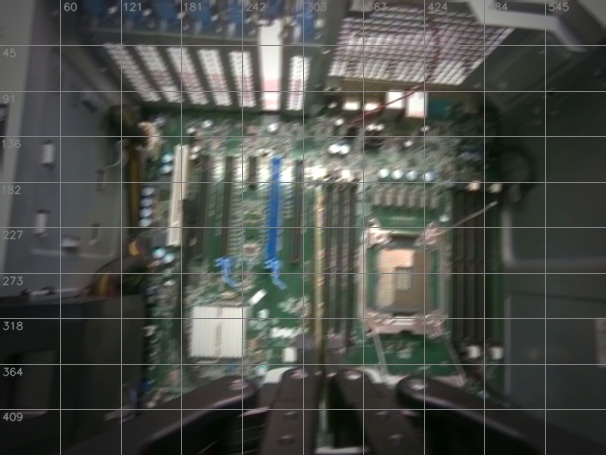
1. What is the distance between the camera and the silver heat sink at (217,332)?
Approximately 31 cm
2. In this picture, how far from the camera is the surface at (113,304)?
Approximately 24 cm
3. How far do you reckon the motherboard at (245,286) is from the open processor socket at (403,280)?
Approximately 14 cm
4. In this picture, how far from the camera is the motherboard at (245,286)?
Approximately 32 cm
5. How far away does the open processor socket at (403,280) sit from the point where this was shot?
Approximately 33 cm
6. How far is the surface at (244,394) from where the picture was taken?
Approximately 10 cm
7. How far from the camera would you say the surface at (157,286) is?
Approximately 32 cm
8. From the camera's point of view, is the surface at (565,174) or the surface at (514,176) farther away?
The surface at (514,176)
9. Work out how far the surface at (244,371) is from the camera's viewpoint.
Approximately 31 cm
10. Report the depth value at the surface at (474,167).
Approximately 35 cm
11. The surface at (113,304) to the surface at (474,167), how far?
Approximately 32 cm
